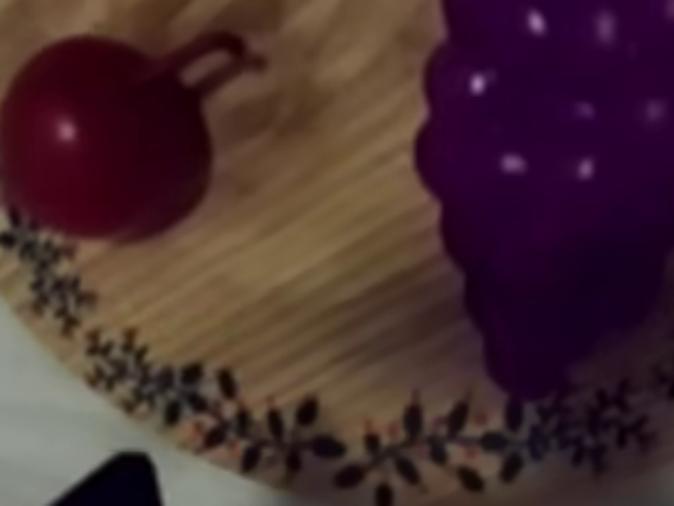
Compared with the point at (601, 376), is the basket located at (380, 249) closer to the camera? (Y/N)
No basket in view, so I can't say.

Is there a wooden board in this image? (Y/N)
Y

